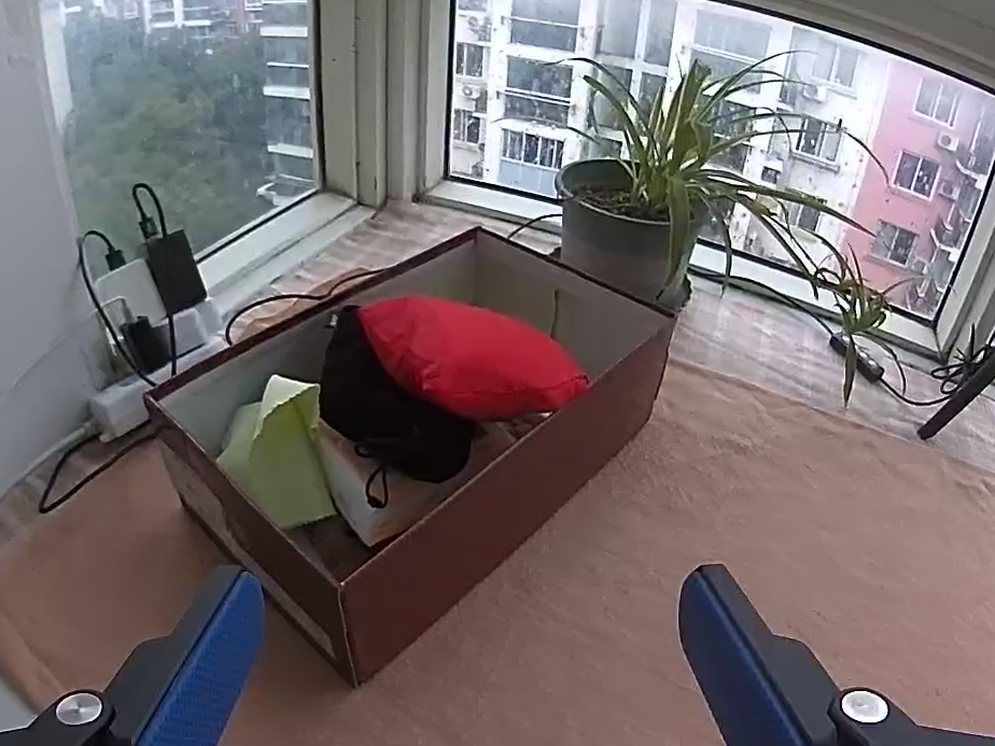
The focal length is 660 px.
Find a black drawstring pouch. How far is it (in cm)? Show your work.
Pixel: (391, 426)
Opposite edges: (323, 367), (439, 482)
Size in the image = √((439 − 323)² + (482 − 367)²) = 163 px
Real size ≈ 9.1 cm
Depth = focal length × real size ÷ size in the image = 660 × 9.1 ÷ 163 = 36.8 cm
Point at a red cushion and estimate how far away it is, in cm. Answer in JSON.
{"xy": [481, 364], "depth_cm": 33.5}
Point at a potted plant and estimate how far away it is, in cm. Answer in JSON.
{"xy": [697, 126], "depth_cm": 52.4}
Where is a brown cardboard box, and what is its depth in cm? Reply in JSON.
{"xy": [362, 606], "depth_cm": 29.1}
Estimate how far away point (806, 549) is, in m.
0.422
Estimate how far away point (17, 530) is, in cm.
38.9
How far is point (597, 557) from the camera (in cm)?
41.5
